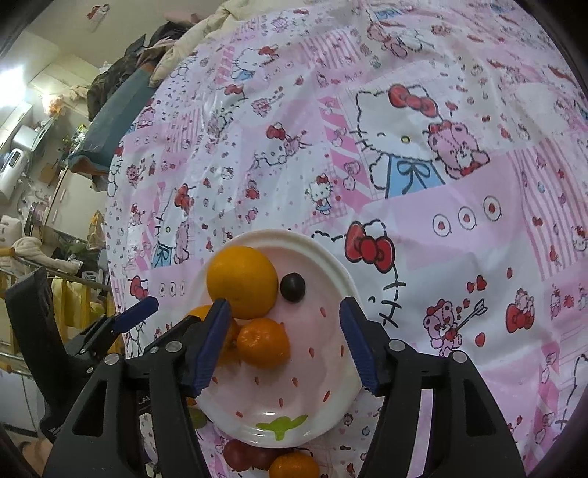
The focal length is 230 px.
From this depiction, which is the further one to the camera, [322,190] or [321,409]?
[322,190]

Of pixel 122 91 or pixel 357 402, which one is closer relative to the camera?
pixel 357 402

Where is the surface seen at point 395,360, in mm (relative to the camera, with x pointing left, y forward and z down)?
(-40, 68, 42)

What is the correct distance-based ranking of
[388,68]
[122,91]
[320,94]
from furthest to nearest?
[122,91], [320,94], [388,68]

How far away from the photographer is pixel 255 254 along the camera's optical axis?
18.0 cm

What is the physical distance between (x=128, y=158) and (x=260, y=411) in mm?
511

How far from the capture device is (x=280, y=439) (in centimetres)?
13.2

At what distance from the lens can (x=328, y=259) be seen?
0.166 m

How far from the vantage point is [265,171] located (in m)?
0.239

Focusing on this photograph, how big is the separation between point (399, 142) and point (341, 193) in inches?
2.87

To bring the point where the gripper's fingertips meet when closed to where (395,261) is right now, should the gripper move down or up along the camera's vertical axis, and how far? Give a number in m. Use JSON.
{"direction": "up", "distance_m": 0.024}

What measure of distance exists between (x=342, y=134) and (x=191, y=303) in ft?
0.789

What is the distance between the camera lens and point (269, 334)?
0.163m

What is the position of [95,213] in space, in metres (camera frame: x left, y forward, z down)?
(1.818, 1.598, -0.299)

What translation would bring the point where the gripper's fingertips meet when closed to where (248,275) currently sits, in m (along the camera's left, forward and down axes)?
(0.029, 0.042, -0.013)

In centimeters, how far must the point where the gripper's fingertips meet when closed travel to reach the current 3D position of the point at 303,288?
5.9

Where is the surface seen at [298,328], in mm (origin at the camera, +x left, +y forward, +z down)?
(-12, 185, 72)

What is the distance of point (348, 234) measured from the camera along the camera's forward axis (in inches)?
6.89

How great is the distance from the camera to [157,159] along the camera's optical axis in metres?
0.375

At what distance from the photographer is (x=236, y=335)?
180mm

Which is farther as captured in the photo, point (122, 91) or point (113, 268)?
point (122, 91)

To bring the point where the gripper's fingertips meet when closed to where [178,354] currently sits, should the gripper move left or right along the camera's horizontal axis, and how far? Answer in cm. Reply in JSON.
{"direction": "left", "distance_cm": 4.1}

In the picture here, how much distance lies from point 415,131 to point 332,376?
21.8cm

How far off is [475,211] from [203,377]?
188 mm

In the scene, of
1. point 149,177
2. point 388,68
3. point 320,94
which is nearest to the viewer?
point 388,68

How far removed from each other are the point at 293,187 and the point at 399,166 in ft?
0.339

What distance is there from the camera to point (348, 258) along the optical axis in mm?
172
